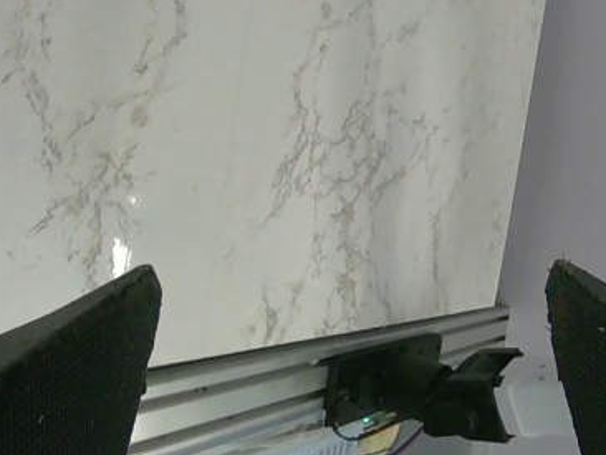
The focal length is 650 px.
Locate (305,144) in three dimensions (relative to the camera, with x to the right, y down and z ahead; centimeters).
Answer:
(0.3, -6.8, 53.4)

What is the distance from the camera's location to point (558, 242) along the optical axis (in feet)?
2.838

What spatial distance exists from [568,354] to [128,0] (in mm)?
348

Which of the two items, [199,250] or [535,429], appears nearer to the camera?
[199,250]

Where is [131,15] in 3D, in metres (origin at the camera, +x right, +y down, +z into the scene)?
(-0.104, -0.129, 0.397)

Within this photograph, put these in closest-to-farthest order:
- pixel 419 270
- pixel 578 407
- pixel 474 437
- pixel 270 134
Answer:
1. pixel 578 407
2. pixel 270 134
3. pixel 474 437
4. pixel 419 270

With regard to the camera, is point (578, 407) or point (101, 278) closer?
point (578, 407)

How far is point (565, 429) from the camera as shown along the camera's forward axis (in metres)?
0.531

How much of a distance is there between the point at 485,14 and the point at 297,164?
34.4cm

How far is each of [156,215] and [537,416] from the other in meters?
0.355

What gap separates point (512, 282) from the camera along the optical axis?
0.909m

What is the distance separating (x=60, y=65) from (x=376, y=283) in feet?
1.243

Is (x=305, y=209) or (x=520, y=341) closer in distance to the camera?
(x=305, y=209)

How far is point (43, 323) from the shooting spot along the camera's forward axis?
0.113 meters

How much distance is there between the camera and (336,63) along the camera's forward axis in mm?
544

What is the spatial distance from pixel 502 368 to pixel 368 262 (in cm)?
15.9

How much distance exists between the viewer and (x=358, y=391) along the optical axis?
635 mm

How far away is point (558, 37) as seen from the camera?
0.858 m

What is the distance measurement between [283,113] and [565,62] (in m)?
0.527

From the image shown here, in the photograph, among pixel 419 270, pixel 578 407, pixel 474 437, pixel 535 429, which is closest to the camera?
pixel 578 407

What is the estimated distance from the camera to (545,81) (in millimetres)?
871

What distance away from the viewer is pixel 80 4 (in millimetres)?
372

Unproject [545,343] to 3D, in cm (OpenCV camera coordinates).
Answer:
(33.6, 16.1, 88.0)
